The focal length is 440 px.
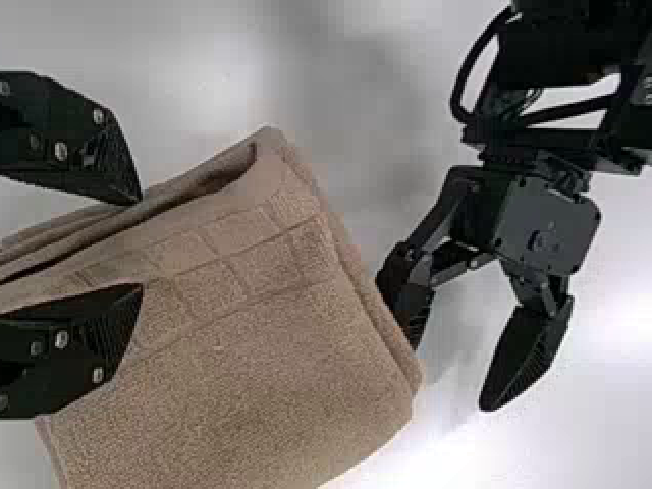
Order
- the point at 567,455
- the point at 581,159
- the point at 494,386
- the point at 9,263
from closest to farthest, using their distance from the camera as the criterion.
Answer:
the point at 9,263 < the point at 581,159 < the point at 494,386 < the point at 567,455

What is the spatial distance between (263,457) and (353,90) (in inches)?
9.93

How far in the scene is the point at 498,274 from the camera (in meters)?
0.382

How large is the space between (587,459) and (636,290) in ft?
0.585

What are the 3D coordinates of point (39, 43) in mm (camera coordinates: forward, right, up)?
(232, -159, 112)

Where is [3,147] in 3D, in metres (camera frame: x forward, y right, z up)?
(0.121, -0.094, 0.028)

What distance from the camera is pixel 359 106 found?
0.330 metres

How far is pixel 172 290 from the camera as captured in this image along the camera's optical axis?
0.223 metres

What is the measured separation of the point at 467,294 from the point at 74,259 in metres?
0.285

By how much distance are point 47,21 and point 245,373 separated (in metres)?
0.225

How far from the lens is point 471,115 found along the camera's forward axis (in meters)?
0.292

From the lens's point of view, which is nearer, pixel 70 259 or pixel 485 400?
pixel 70 259

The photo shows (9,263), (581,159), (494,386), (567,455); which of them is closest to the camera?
(9,263)

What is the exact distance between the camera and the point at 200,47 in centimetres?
27.6

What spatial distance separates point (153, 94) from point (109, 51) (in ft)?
0.112

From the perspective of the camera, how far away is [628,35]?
22.9cm

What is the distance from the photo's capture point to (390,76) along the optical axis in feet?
1.138

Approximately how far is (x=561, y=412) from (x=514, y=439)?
0.200 ft

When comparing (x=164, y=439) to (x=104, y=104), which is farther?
(x=104, y=104)

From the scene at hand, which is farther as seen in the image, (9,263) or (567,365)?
(567,365)

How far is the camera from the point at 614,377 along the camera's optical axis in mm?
443

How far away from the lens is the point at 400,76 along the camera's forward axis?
351mm

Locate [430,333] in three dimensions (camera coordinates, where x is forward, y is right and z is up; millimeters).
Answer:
(343, 79, -67)
